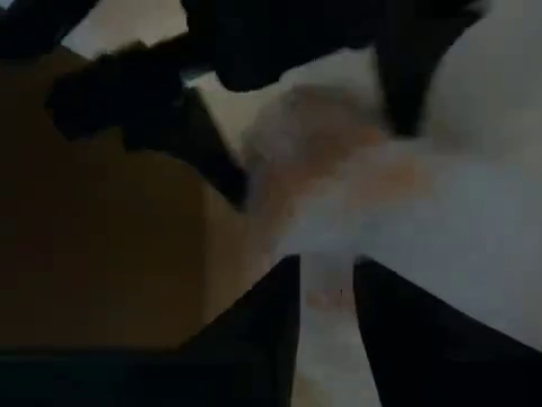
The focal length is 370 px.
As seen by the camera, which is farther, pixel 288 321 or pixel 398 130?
pixel 398 130

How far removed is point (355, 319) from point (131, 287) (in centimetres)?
13.3

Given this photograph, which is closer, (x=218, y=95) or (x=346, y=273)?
(x=346, y=273)

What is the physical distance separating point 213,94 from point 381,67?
0.178m

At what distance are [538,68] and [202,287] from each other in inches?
9.90

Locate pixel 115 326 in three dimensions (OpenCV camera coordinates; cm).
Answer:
(-8.7, 6.9, 20.8)

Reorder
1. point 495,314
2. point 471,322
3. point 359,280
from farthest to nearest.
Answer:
point 495,314 → point 359,280 → point 471,322

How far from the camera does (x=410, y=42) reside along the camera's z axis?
0.157 meters

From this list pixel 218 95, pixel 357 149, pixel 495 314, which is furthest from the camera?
pixel 218 95

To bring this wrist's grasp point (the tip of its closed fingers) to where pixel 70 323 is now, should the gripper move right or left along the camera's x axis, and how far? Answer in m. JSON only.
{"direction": "left", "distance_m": 0.116}

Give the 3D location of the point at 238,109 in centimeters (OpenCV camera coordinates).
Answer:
(-2.6, -7.6, 29.8)

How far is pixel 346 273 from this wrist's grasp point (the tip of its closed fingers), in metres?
0.114

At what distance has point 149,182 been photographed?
254 millimetres

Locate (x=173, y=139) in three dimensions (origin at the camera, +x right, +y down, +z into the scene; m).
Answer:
(-0.044, -0.029, 0.169)

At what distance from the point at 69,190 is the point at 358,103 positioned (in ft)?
0.591

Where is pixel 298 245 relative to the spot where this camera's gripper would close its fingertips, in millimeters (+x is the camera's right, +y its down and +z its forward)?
(2, 7, 128)

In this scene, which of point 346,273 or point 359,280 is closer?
point 359,280

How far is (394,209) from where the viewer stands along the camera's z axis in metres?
0.212

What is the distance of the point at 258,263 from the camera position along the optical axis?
25.2cm

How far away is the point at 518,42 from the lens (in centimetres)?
19.8

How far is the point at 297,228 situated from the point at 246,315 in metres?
0.172

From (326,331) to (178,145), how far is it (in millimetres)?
134

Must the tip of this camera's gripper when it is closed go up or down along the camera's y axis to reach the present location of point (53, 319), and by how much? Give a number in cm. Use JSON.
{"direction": "down", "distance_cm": 3.6}

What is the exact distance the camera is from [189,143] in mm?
175

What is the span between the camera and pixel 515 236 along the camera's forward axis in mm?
175

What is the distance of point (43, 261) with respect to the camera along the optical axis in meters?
0.184

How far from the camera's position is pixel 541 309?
6.39 inches
